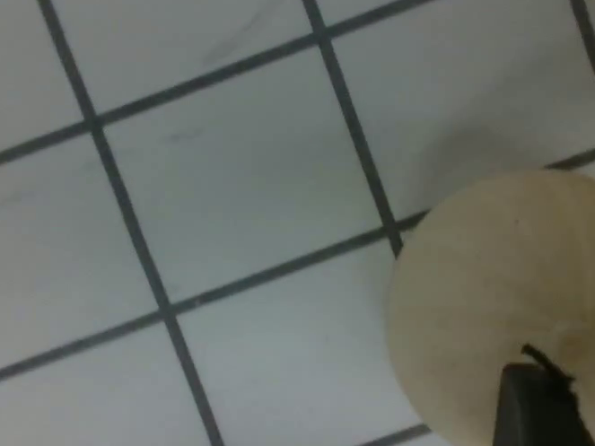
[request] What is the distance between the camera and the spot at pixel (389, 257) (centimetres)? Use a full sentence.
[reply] The z-distance from the camera to the spot at pixel (389, 257) is 16.2 centimetres.
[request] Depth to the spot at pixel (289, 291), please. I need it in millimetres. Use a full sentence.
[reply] The spot at pixel (289, 291) appears at a camera distance of 163 millimetres.
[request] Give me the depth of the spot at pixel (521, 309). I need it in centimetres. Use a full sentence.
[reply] Seen from the camera, the spot at pixel (521, 309) lies at a depth of 13.4 centimetres.
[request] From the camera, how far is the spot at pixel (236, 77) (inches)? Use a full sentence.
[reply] The distance between the lens and the spot at pixel (236, 77) is 6.3 inches.
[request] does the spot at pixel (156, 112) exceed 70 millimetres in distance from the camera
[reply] yes
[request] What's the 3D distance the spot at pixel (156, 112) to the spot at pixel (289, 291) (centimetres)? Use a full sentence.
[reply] The real-world distance between the spot at pixel (156, 112) and the spot at pixel (289, 291) is approximately 4.4 centimetres.
